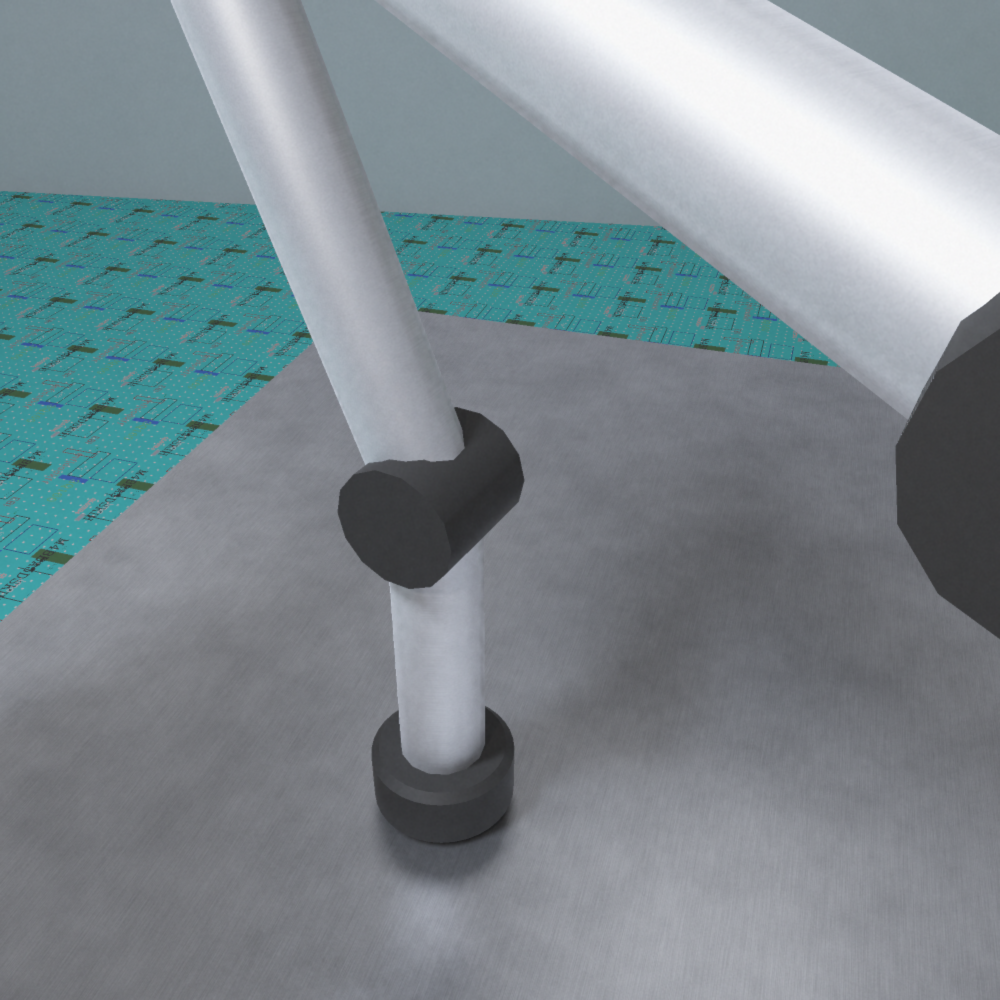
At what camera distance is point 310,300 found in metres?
0.365

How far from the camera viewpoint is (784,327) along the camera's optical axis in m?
2.874

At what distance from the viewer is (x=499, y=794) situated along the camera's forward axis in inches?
18.91

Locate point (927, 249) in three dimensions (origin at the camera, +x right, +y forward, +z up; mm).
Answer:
(60, 141, 35)

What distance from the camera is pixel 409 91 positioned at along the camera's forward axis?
11.439 ft

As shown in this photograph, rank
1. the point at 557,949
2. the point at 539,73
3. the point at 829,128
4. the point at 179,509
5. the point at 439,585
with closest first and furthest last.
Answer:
1. the point at 829,128
2. the point at 539,73
3. the point at 439,585
4. the point at 557,949
5. the point at 179,509

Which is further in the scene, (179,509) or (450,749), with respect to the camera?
(179,509)

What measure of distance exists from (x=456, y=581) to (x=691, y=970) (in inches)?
7.75

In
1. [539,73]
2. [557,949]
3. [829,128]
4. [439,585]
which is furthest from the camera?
[557,949]

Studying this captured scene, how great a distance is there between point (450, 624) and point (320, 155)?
193mm

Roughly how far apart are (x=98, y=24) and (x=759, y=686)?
3.783 metres

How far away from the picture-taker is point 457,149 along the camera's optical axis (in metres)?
3.571

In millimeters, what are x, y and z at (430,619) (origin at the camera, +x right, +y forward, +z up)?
(-29, 421, -50)

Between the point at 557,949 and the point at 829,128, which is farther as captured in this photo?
the point at 557,949

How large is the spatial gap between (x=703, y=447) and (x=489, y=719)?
14.57 inches

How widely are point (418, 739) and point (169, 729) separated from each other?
163mm

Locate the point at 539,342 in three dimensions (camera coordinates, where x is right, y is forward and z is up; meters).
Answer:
(0.038, 0.960, 0.151)

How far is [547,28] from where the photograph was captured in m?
0.184

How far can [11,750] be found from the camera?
53.1 centimetres

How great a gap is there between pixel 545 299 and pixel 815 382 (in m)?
2.210

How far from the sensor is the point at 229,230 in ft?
11.654

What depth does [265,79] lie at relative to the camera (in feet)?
1.092
